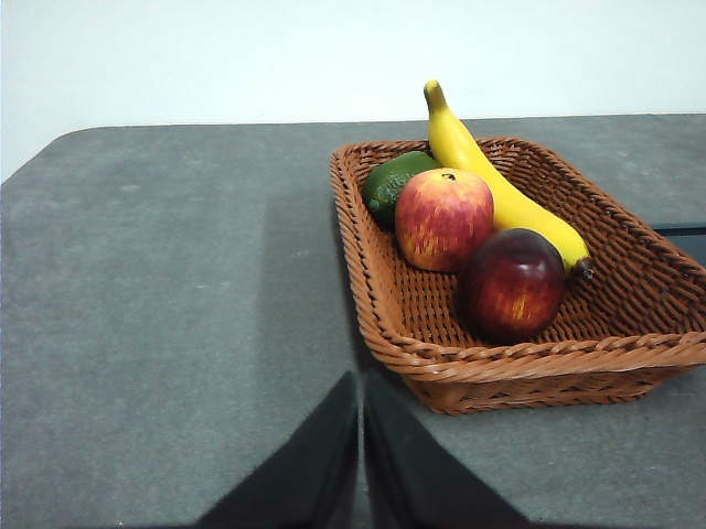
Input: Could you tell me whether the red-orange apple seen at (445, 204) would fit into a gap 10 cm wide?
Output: yes
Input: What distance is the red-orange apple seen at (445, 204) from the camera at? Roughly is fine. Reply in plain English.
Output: From where the picture was taken, the red-orange apple seen at (445, 204) is about 33 cm away.
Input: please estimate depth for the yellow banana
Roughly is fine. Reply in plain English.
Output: In camera coordinates, the yellow banana has a depth of 41 cm.
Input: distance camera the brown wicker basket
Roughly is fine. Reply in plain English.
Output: In this image, the depth of the brown wicker basket is roughly 31 cm.
